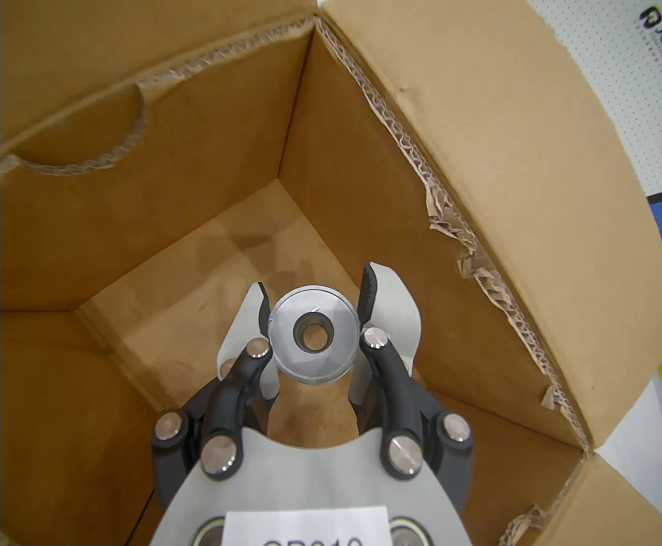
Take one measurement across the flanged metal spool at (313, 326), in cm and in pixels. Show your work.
Actual size ≈ 4.3 cm
Endpoints: (309, 383), (317, 285)
Size in pixels = √((317 - 309)² + (383 - 285)²) = 98 px
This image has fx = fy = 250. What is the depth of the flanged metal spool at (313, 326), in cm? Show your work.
Depth = focal length · actual size / size in pixels = 250 · 4.3 / 98 = 11.0 cm
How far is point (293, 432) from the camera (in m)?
0.234
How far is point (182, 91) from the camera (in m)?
0.108
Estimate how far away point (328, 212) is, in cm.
22.7
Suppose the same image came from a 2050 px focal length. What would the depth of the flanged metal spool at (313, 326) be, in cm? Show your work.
Depth = focal length · actual size / size in pixels = 2050 · 4.3 / 98 = 89.9 cm
